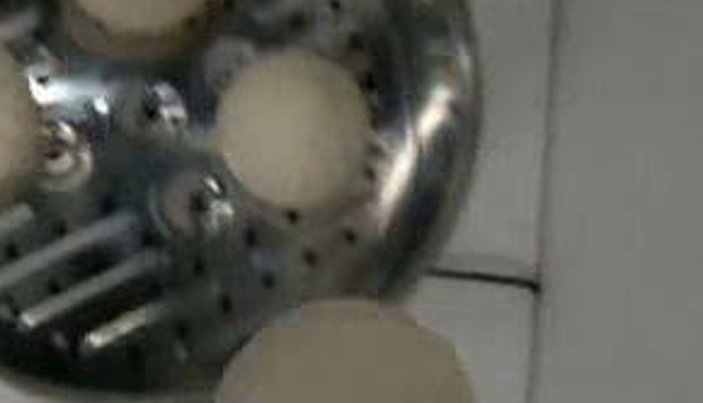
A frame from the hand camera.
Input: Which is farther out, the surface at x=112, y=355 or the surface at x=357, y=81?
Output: the surface at x=357, y=81
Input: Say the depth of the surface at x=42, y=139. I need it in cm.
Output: 36.6 cm
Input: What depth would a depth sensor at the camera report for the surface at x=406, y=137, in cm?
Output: 41.4 cm
